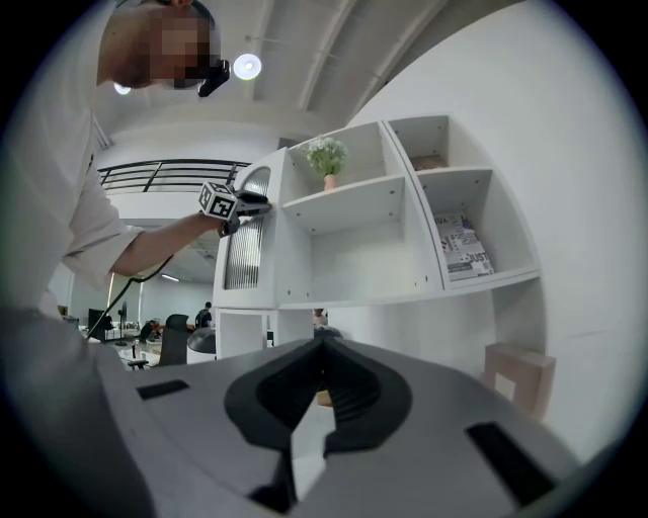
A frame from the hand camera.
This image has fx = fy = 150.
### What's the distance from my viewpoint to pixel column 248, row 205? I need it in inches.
15.6in from the camera.

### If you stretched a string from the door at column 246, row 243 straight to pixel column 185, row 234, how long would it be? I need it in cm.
That's roughly 20.0cm.

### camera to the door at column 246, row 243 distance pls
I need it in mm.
Depth: 490mm.

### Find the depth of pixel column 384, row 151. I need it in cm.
51.8cm, roughly.

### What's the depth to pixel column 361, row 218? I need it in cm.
Roughly 56.1cm.

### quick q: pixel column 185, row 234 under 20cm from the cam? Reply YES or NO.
NO.

